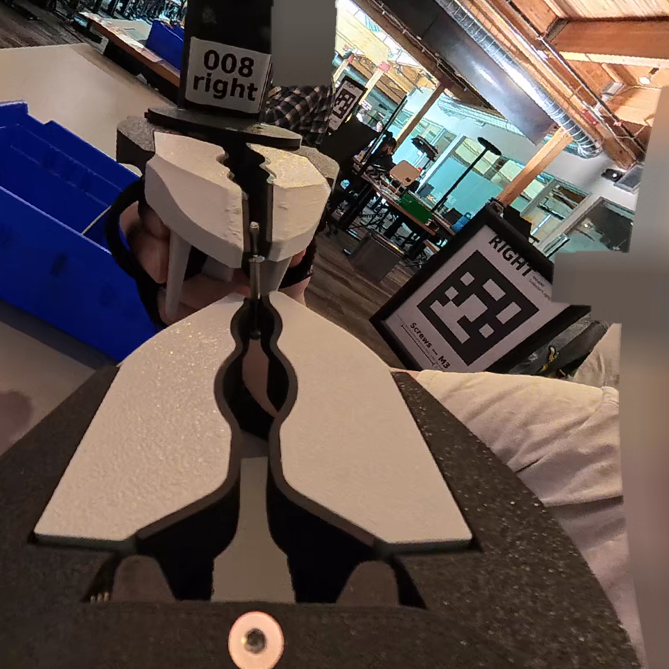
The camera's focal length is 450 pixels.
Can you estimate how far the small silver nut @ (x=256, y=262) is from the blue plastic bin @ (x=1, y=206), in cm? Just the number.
31.0

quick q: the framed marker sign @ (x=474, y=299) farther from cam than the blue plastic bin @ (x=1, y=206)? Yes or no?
yes

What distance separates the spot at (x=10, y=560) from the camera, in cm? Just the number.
5.4

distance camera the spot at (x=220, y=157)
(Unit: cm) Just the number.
15.6

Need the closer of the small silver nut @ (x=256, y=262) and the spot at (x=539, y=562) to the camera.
spot at (x=539, y=562)

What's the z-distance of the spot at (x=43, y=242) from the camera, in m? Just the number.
0.327

